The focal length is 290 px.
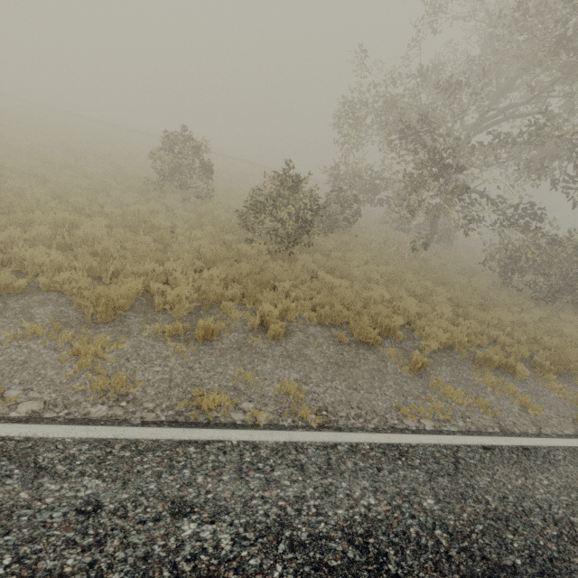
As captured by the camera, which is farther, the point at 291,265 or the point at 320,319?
the point at 291,265

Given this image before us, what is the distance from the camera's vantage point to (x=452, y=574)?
296 cm

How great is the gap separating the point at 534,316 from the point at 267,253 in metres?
10.6

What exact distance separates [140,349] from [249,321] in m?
2.20

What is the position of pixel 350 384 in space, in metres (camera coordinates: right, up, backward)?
(1.18, -1.82, -5.51)

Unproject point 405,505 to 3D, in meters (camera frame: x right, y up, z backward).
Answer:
(1.40, -2.62, -3.49)

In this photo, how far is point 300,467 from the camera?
3605 millimetres

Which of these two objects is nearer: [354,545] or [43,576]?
[43,576]

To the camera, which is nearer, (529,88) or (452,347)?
(452,347)

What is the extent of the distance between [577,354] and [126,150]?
27783 mm

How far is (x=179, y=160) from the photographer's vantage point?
1306cm

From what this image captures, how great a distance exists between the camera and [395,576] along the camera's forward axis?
282 cm

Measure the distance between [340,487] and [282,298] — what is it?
4425mm

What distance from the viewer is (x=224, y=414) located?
414cm

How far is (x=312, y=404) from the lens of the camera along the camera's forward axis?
15.8 ft

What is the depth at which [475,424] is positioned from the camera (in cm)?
536

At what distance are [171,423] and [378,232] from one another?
17.8m

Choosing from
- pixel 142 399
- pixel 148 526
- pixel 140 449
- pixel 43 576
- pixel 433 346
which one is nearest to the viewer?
pixel 43 576

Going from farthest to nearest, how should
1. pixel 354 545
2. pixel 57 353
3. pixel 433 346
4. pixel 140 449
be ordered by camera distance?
1. pixel 433 346
2. pixel 57 353
3. pixel 140 449
4. pixel 354 545

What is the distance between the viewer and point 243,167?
32.9m

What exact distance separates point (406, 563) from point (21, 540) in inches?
139

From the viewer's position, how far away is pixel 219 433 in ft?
12.3
